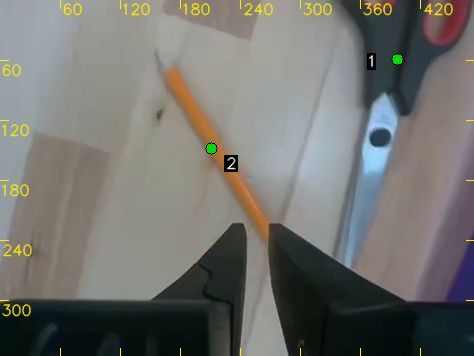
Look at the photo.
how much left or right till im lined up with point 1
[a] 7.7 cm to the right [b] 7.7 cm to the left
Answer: a
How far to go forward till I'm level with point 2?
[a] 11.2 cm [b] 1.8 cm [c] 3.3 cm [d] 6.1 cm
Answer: d
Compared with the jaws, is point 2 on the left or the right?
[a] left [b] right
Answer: a
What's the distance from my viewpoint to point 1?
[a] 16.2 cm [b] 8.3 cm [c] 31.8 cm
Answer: a
